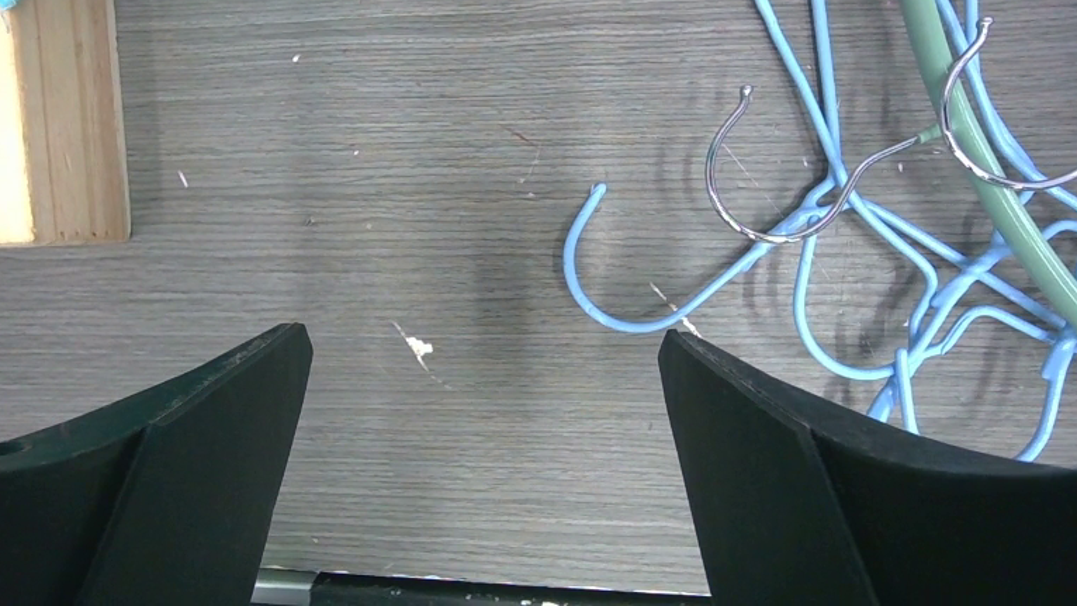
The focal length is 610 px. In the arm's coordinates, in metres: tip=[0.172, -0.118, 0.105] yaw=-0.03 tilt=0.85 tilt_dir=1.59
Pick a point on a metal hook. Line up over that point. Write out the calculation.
Metal hook: at (1039, 184)
Where the gripper would land: (498, 311)
Gap right in the picture ≈ 0.176 m
Gap up in the picture ≈ 0.045 m
Picture right, in the arm's axes = (cos(yaw), sin(yaw)) = (cos(-0.03), sin(-0.03)) = (1.000, -0.030)
Picture up, in the arm's axes = (-sin(yaw), cos(yaw)) = (0.030, 1.000)
Move = gap right · picture right + gap up · picture up = 0.176 · (1.000, -0.030) + 0.045 · (0.030, 1.000) = (0.177, 0.040) m
Goal = tip + move = (0.172, -0.118) + (0.177, 0.040) = (0.349, -0.078) m
Length of the move = √(0.177² + 0.040²) = 0.181 m
Lined up to begin with (within 0.02 m)? 0.181 ≥ 0.02, so no
